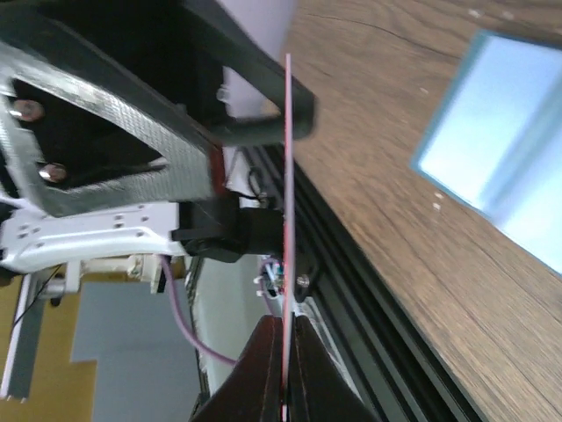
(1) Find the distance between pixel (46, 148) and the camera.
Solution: Roughly 4.3 in from the viewpoint.
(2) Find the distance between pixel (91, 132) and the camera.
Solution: Roughly 4.7 in from the viewpoint.
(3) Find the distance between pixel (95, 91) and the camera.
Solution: Roughly 3.4 in from the viewpoint.
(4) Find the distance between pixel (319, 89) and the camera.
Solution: Roughly 17.5 in from the viewpoint.
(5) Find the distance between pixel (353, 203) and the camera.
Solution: Roughly 14.2 in from the viewpoint.
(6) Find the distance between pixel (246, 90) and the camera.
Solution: Roughly 26.1 in from the viewpoint.
